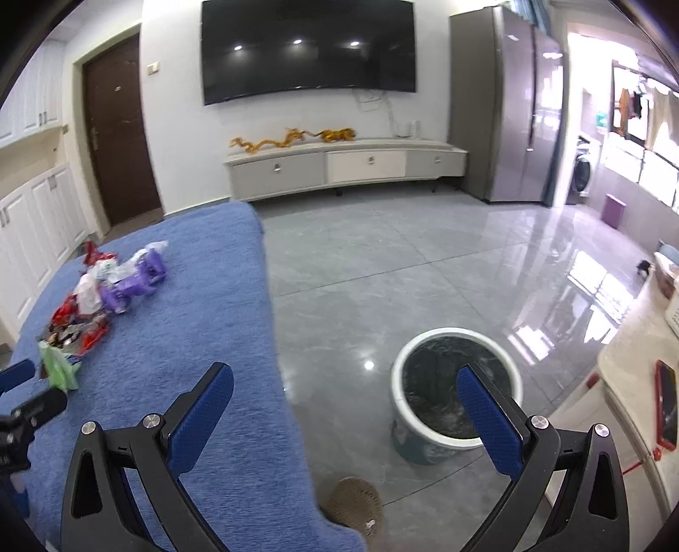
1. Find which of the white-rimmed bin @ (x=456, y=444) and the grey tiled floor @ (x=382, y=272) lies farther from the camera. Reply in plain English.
Of the pair the white-rimmed bin @ (x=456, y=444) and the grey tiled floor @ (x=382, y=272), the one farther out is the grey tiled floor.
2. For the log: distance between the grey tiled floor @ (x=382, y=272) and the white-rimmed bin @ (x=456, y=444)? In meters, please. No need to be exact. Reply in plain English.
In the real scene, the grey tiled floor @ (x=382, y=272) and the white-rimmed bin @ (x=456, y=444) are separated by 0.83 meters, point to point.
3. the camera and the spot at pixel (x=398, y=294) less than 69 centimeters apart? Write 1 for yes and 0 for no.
0
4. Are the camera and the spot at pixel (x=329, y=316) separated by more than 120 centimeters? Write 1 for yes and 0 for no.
0
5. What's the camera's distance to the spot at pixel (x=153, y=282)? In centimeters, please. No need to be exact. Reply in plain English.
Measured from the camera, the spot at pixel (x=153, y=282) is 30 centimeters away.
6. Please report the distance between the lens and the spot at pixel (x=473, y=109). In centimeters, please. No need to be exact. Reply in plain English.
The spot at pixel (x=473, y=109) is at a depth of 151 centimeters.
